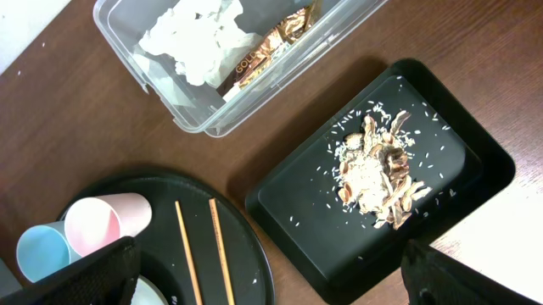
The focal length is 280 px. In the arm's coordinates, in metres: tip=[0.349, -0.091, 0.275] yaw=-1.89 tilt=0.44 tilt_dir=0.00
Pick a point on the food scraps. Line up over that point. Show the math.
Food scraps: pixel (377, 178)
Where the gripper would land: (300, 174)
Gap right in the image ≈ 0.097 m
Gap up in the image ≈ -0.002 m
Image right, in the arm's axes = (cos(yaw), sin(yaw)) = (cos(-1.89), sin(-1.89)) = (-0.314, -0.949)
Image up, in the arm's axes = (-sin(yaw), cos(yaw)) = (0.949, -0.314)
Move = gap right · image right + gap up · image up = 0.097 · (-0.314, -0.949) + (-0.002) · (0.949, -0.314) = (-0.032, -0.091) m
Target = tip + move = (0.349, -0.091) + (-0.032, -0.091) = (0.317, -0.182) m
Length of the move = √((-0.032)² + (-0.091)²) = 0.096 m
Lined up before moving (within 0.02 m)? 0.096 ≥ 0.02, so no
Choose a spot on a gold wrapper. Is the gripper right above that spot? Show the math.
Gold wrapper: pixel (271, 47)
Where the gripper would land: (300, 174)
Gap right in the image ≈ -0.034 m
Gap up in the image ≈ 0.160 m
Image right, in the arm's axes = (cos(yaw), sin(yaw)) = (cos(-1.89), sin(-1.89)) = (-0.314, -0.949)
Image up, in the arm's axes = (-sin(yaw), cos(yaw)) = (0.949, -0.314)
Move = gap right · image right + gap up · image up = -0.034 · (-0.314, -0.949) + 0.160 · (0.949, -0.314) = (0.163, -0.018) m
Target = tip + move = (0.349, -0.091) + (0.163, -0.018) = (0.512, -0.109) m
Length of the move = √(0.163² + (-0.018)²) = 0.164 m
Lined up (within 0.02 m)? 0.164 ≥ 0.02, so no
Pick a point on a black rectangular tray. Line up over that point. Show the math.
Black rectangular tray: pixel (280, 212)
Where the gripper would land: (300, 174)
Gap right in the image ≈ -0.027 m
Gap up in the image ≈ -0.052 m
Image right, in the arm's axes = (cos(yaw), sin(yaw)) = (cos(-1.89), sin(-1.89)) = (-0.314, -0.949)
Image up, in the arm's axes = (-sin(yaw), cos(yaw)) = (0.949, -0.314)
Move = gap right · image right + gap up · image up = -0.027 · (-0.314, -0.949) + (-0.052) · (0.949, -0.314) = (-0.041, 0.042) m
Target = tip + move = (0.349, -0.091) + (-0.041, 0.042) = (0.308, -0.049) m
Length of the move = √((-0.041)² + 0.042²) = 0.059 m
Lined up before moving (within 0.02 m)? 0.059 ≥ 0.02, so no
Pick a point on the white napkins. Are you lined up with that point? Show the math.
White napkins: pixel (199, 38)
Where the gripper would land: (300, 174)
Gap right in the image ≈ -0.124 m
Gap up in the image ≈ 0.173 m
Image right, in the arm's axes = (cos(yaw), sin(yaw)) = (cos(-1.89), sin(-1.89)) = (-0.314, -0.949)
Image up, in the arm's axes = (-sin(yaw), cos(yaw)) = (0.949, -0.314)
Move = gap right · image right + gap up · image up = -0.124 · (-0.314, -0.949) + 0.173 · (0.949, -0.314) = (0.203, 0.063) m
Target = tip + move = (0.349, -0.091) + (0.203, 0.063) = (0.552, -0.028) m
Length of the move = √(0.203² + 0.063²) = 0.213 m
Lined up (within 0.02 m)? 0.213 ≥ 0.02, so no
